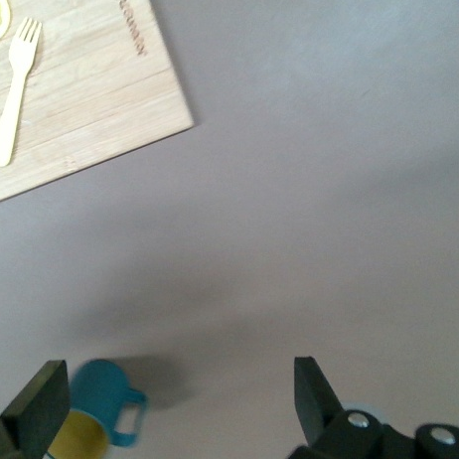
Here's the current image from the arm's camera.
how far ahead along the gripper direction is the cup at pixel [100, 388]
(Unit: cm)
27.0 centimetres more.
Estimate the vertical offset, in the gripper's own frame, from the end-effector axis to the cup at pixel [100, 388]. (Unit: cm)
Move the gripper 16.9 centimetres down.
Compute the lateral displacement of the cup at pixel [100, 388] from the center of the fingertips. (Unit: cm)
Looks like 11.3 centimetres left.
